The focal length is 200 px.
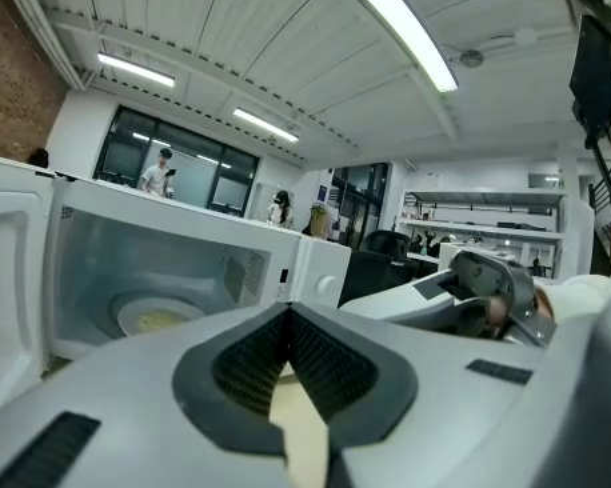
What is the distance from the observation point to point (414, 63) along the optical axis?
1442 mm

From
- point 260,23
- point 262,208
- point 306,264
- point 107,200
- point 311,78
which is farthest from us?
point 262,208

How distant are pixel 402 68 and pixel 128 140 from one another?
15.580 feet

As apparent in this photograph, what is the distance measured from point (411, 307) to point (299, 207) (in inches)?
191.56

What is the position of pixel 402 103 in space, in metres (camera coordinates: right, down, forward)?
(1.400, -1.897, 2.251)

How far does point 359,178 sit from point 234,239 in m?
4.839

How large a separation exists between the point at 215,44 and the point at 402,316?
3.024 meters

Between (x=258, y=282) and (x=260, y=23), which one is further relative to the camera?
(x=260, y=23)

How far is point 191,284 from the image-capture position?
1.601ft

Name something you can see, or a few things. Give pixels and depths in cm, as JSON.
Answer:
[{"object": "plate", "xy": [158, 318], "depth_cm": 28.0}]

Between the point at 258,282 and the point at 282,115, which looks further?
the point at 282,115

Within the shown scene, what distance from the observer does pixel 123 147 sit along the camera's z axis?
8.945 feet

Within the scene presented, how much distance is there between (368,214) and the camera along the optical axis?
4.659 metres

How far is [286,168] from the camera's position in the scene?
15.266 ft

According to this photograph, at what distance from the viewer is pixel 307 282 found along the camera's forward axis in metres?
0.322

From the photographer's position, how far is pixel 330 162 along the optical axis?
4.378m

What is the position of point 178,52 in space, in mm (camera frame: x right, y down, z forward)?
(-1627, -2410, 1562)

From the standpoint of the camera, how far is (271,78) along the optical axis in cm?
219.7
